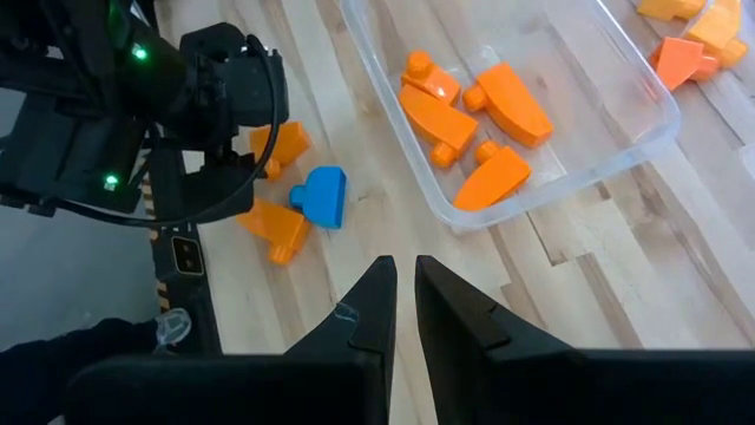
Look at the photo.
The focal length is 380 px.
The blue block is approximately 2.4 in in width.
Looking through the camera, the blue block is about 16.4 in away.
